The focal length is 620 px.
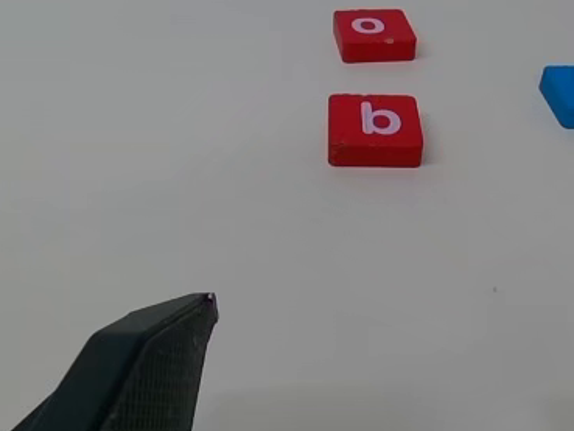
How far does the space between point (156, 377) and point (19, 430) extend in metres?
0.016

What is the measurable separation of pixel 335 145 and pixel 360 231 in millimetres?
33

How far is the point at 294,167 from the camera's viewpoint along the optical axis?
22.4cm

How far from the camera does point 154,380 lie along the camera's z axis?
0.251ft

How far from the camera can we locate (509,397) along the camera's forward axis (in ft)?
0.461

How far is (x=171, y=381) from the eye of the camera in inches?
3.28

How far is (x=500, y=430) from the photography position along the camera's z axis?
0.441 feet

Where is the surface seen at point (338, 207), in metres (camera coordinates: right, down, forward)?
(0.017, -0.002, 0.208)

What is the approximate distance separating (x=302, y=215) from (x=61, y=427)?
0.145m

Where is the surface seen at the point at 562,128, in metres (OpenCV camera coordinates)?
(0.110, -0.035, 0.237)

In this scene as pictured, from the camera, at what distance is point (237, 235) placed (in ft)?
0.647

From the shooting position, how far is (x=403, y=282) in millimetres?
180

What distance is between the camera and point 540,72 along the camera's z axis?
26.9cm

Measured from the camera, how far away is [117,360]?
0.073m

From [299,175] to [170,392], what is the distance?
145 millimetres

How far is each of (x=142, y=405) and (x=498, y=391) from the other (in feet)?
0.328

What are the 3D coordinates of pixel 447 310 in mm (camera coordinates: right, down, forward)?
(45, 27, 168)
